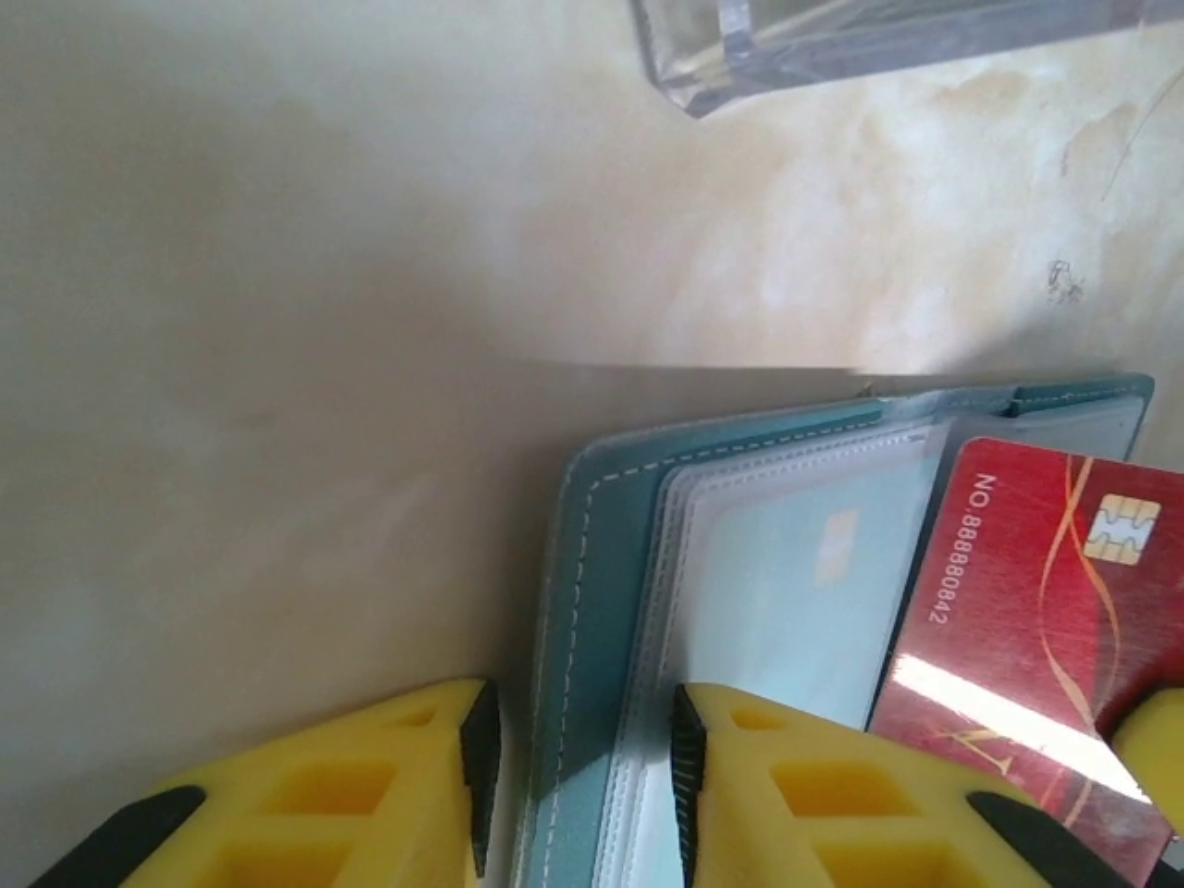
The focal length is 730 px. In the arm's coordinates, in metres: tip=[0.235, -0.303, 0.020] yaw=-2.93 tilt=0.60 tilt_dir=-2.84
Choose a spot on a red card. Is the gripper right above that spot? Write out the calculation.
Red card: pixel (1046, 609)
Going straight down, the gripper lands at: (586, 715)
Error right in the image ≈ 0.076 m
Error up in the image ≈ -0.001 m
Image right, in the arm's axes = (cos(yaw), sin(yaw)) = (cos(-2.93), sin(-2.93)) = (-0.978, -0.210)
Image up, in the arm's axes = (-sin(yaw), cos(yaw)) = (0.210, -0.978)
Move = error right * image right + error up * image up = 0.076 * (-0.978, -0.210) + (-0.001) * (0.210, -0.978) = (-0.075, -0.015) m
Target = tip + move = (0.235, -0.303) + (-0.075, -0.015) = (0.160, -0.318) m
Distance to move = sqrt((-0.075)^2 + (-0.015)^2) = 0.076 m
Lined up (within 0.02 m)? 0.076 >= 0.02, so no
